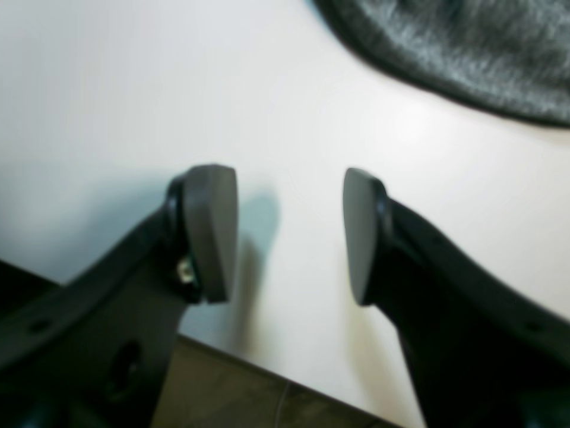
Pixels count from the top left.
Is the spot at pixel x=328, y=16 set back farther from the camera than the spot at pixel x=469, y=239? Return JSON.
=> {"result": false}
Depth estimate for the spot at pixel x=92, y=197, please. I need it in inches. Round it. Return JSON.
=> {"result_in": 6}
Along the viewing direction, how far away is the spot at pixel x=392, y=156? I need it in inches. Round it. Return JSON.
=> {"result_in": 6}
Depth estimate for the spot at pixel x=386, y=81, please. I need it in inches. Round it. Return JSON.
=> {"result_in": 6}
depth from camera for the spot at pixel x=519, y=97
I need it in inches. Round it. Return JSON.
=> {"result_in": 6}
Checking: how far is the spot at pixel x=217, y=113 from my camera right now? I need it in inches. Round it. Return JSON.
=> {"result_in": 6}
